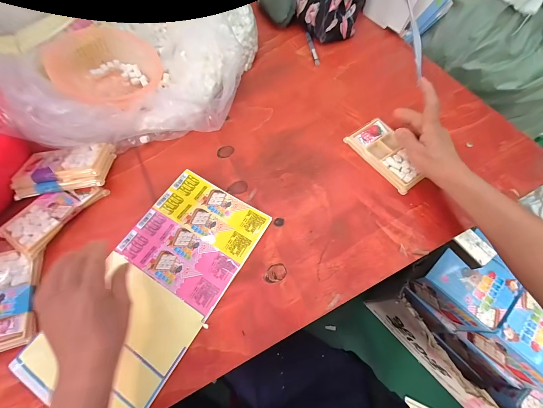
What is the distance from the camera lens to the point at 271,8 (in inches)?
22.71

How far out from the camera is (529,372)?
0.53 m

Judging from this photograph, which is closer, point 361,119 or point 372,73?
point 361,119

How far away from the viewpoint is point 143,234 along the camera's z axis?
36.4 cm

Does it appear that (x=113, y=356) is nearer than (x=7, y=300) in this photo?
Yes

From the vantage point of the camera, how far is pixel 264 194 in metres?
0.40

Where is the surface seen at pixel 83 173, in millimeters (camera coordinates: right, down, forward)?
(-294, -48, 382)

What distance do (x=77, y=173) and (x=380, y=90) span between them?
1.845 feet

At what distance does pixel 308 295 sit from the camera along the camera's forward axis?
0.33 m

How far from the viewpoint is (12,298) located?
31.8cm

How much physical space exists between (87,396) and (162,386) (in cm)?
9.6

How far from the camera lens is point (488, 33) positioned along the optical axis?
47.6 cm

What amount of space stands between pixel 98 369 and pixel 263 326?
17.7 cm

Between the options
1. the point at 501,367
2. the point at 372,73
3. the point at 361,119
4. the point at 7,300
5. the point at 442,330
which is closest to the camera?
the point at 7,300

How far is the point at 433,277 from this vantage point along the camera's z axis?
593mm

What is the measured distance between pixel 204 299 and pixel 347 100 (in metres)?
0.44

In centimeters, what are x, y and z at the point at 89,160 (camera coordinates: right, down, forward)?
(-29.0, -6.9, 38.9)

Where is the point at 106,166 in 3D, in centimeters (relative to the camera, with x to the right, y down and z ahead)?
(-27.7, -6.3, 41.0)

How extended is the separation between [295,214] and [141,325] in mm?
255

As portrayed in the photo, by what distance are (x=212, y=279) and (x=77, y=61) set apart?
462mm

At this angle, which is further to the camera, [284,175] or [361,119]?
[361,119]

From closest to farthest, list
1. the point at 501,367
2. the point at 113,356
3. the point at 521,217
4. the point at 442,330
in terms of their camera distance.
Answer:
the point at 113,356
the point at 521,217
the point at 501,367
the point at 442,330

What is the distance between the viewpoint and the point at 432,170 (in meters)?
0.35
